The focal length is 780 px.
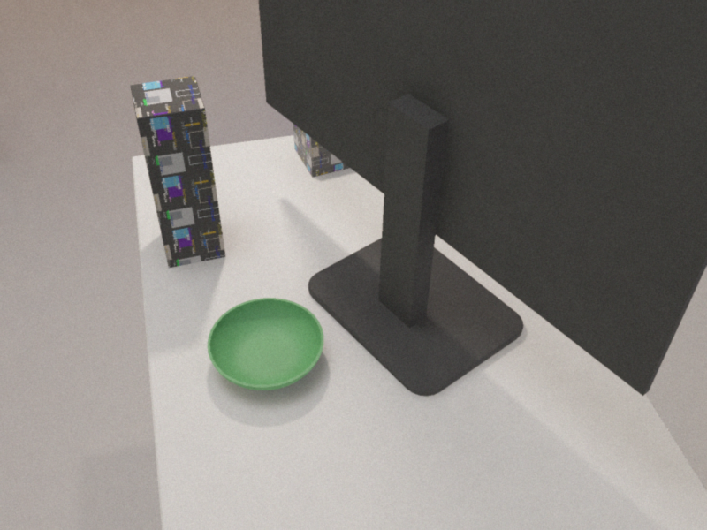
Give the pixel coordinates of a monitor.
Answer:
[506,170]

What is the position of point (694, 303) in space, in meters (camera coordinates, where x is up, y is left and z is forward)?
(-0.099, -0.879, 2.022)

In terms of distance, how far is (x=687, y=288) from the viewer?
579 mm

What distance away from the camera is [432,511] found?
2.425 ft

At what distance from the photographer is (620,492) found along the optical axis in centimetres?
75.6

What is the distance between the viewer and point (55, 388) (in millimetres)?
1806

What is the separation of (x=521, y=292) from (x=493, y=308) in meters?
0.174

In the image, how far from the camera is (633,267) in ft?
2.010

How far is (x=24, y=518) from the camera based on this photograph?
1577mm

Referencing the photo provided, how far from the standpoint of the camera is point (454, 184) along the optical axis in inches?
29.46

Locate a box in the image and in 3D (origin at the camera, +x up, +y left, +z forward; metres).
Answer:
(179, 169), at (0.107, 0.193, 0.871)

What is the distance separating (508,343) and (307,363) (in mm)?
227

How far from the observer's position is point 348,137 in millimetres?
864

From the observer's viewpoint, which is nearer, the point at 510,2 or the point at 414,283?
the point at 510,2

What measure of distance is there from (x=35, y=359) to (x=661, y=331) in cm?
160.5

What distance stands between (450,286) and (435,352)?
0.340 ft

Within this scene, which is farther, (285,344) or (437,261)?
(437,261)

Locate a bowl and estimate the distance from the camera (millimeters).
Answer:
(265,344), 877 millimeters

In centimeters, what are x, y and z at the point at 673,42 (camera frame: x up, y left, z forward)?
(14.2, -20.4, 50.0)

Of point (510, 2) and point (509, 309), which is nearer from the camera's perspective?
point (510, 2)
